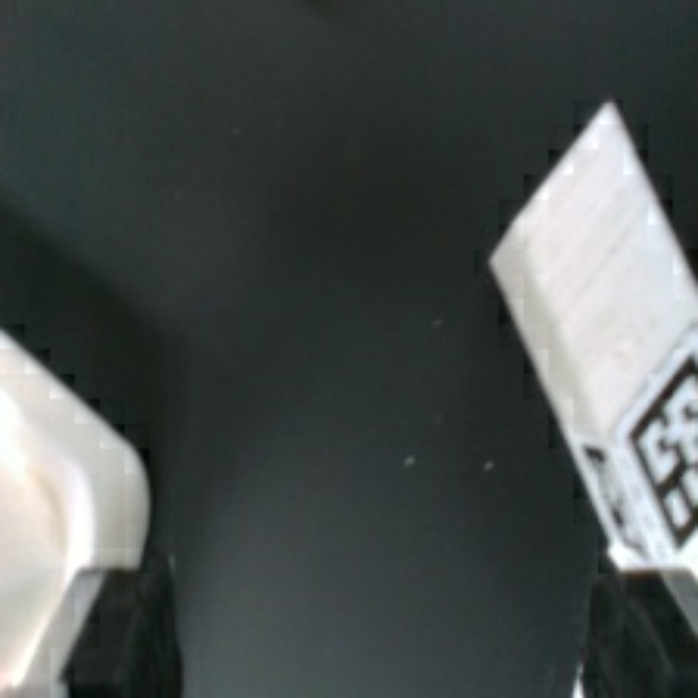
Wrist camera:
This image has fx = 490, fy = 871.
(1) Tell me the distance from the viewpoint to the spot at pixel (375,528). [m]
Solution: 0.160 meters
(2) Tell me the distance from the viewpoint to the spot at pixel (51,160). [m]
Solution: 0.179 meters
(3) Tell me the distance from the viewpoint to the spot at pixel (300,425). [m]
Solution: 0.165 meters
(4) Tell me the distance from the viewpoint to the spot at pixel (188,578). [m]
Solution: 0.167 meters
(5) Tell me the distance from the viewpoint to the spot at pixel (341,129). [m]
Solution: 0.167 meters
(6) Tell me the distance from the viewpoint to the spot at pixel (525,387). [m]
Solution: 0.157 meters
